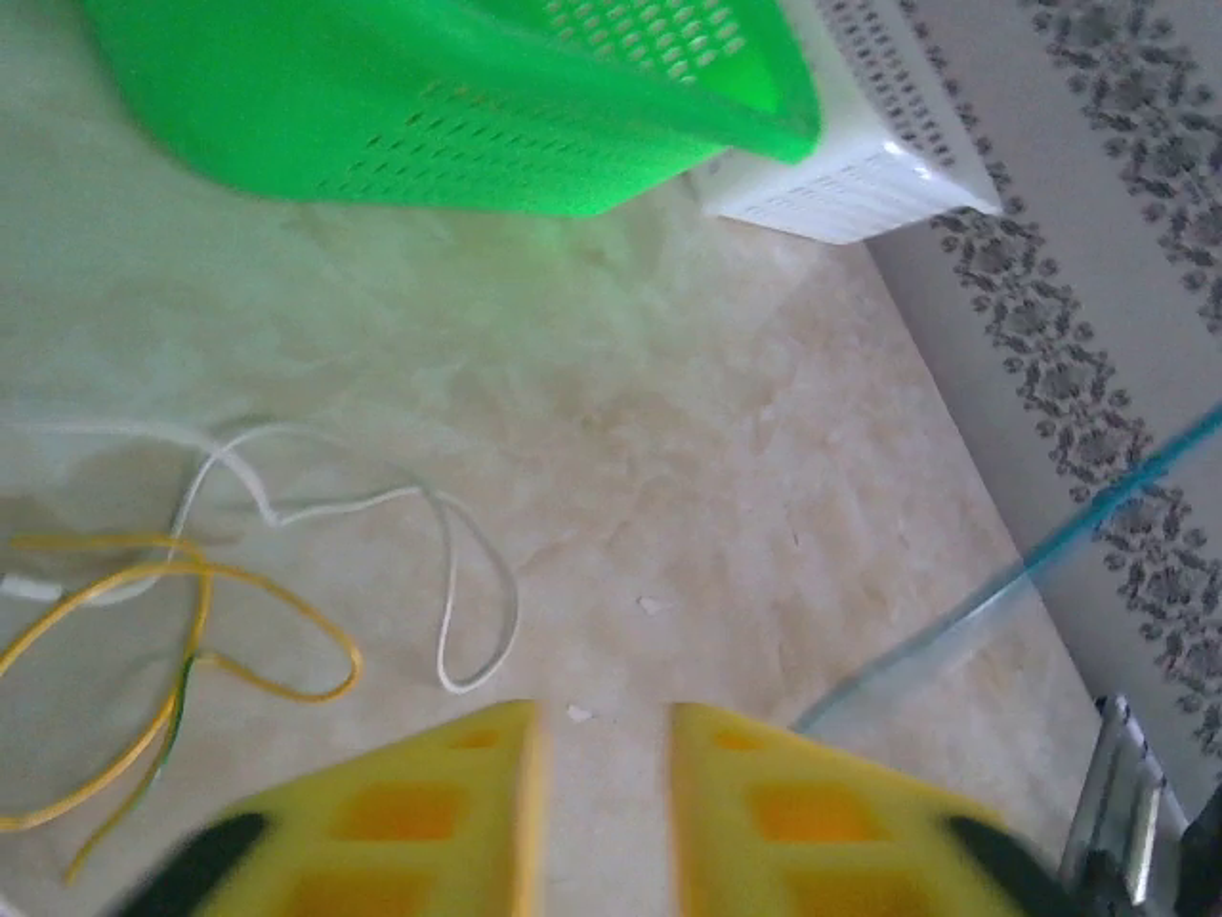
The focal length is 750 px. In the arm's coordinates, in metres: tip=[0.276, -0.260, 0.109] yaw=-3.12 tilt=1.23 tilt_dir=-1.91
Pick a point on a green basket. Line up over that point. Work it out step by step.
Green basket: pixel (252, 67)
Where the gripper would land: (271, 830)
Offset right in the image: about -0.065 m
Offset up in the image: about 0.130 m
Image right, in the arm's axes = (cos(yaw), sin(yaw)) = (cos(-3.12), sin(-3.12)) = (-1.000, -0.022)
Image up, in the arm's axes = (-sin(yaw), cos(yaw)) = (0.022, -1.000)
Move = offset right * image right + offset up * image up = -0.065 * (-1.000, -0.022) + 0.130 * (0.022, -1.000) = (0.068, -0.129) m
New position = tip + move = (0.276, -0.260) + (0.068, -0.129) = (0.344, -0.389) m
Distance to move = sqrt(0.068^2 + (-0.129)^2) = 0.146 m
Lined up already (within 0.02 m)? 0.146 >= 0.02, so no
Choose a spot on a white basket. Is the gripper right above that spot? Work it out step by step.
White basket: pixel (892, 163)
Where the gripper would land: (271, 830)
Offset right in the image: about 0.172 m
Offset up in the image: about 0.294 m
Image right, in the arm's axes = (cos(yaw), sin(yaw)) = (cos(-3.12), sin(-3.12)) = (-1.000, -0.022)
Image up, in the arm's axes = (-sin(yaw), cos(yaw)) = (0.022, -1.000)
Move = offset right * image right + offset up * image up = 0.172 * (-1.000, -0.022) + 0.294 * (0.022, -1.000) = (-0.166, -0.298) m
New position = tip + move = (0.276, -0.260) + (-0.166, -0.298) = (0.110, -0.558) m
Distance to move = sqrt((-0.166)^2 + (-0.298)^2) = 0.341 m
Lined up (within 0.02 m)? 0.341 >= 0.02, so no
